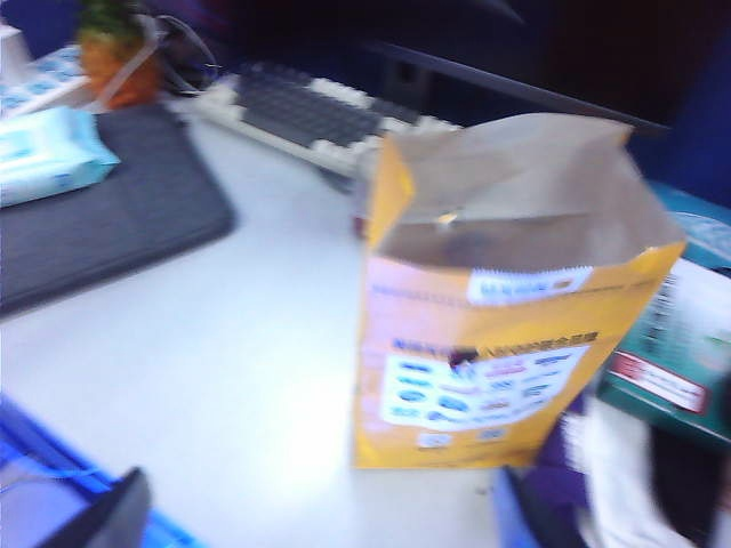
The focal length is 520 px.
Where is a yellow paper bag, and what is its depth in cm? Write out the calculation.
Pixel: (503, 309)
Endpoints: (363, 286), (648, 301)
Apparent size = √((648 − 363)² + (301 − 286)²) = 285 px
True size ≈ 14.8 cm
Distance = focal length × true size / apparent size = 520 × 14.8 / 285 = 27.0 cm
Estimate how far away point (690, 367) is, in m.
0.411
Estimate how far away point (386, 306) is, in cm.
25.5
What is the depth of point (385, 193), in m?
0.272
